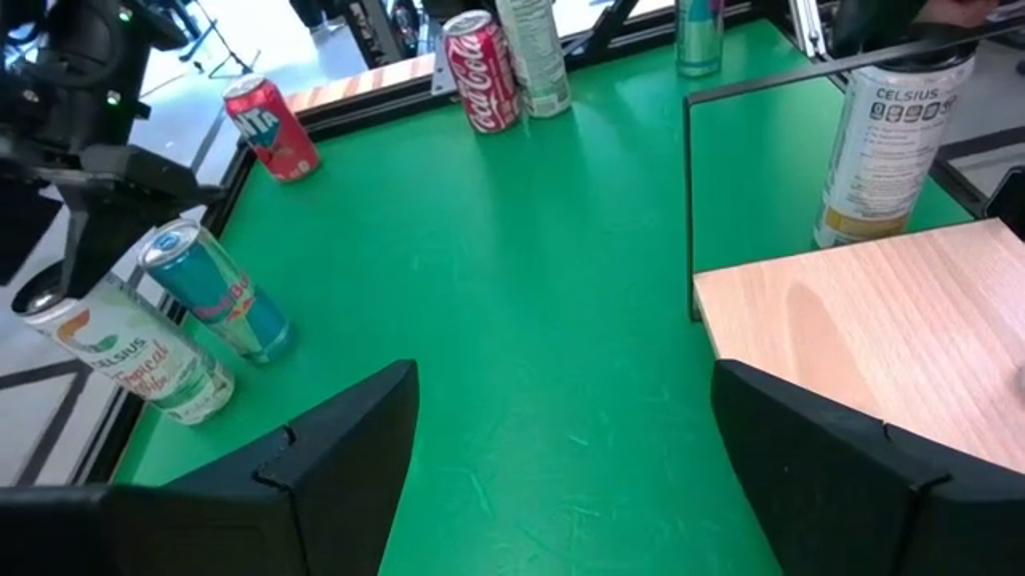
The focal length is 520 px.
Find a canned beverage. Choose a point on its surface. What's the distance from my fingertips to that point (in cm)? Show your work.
Where the fingertips would meet: at (565, 384), depth: about 11.0 cm
Canned beverage: at (108, 327), depth: about 35.6 cm
Forward = object depth - fingertip depth = 35.6 - 11.0 = 24.6 cm
Right of the fingertips: about -29.4 cm
Down from the fingertips: about 0.4 cm
Straight-line distance = sqrt(forward^2 + right^2 + down^2) = sqrt(24.6^2 + (-29.4)^2 + 0.4^2) = 38.3 cm
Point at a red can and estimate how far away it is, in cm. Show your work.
Pixel: (268, 125)
Opposite edges: (249, 143), (293, 113)
Apparent size = sqrt((293 - 249)^2 + (143 - 113)^2) = 53 px
Actual size: about 6.4 cm
Depth = focal length * actual size / apparent size = 520 * 6.4 / 53 = 62.8 cm
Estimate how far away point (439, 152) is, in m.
0.63
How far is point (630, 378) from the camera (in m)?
0.37
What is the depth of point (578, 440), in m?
0.35
